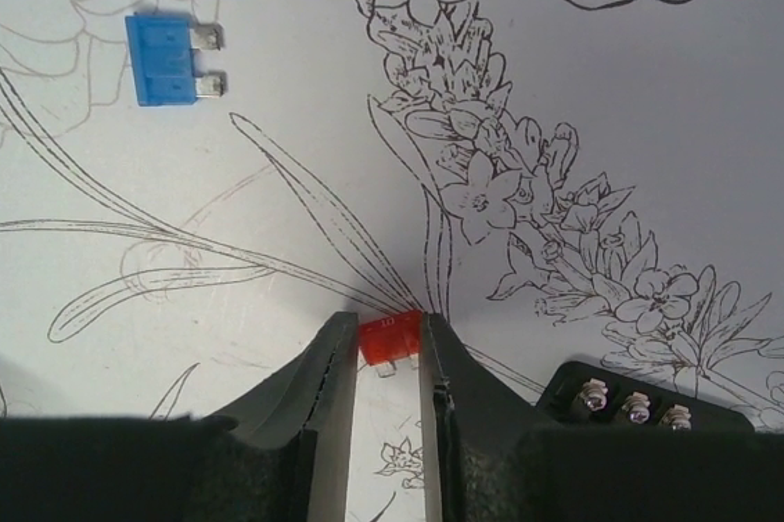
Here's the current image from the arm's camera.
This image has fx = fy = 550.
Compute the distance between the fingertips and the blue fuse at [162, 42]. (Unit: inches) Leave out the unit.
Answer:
3.4
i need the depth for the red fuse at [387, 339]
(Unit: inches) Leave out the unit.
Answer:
5.9
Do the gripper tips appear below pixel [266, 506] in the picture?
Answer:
no
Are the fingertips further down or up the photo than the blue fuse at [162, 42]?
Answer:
down
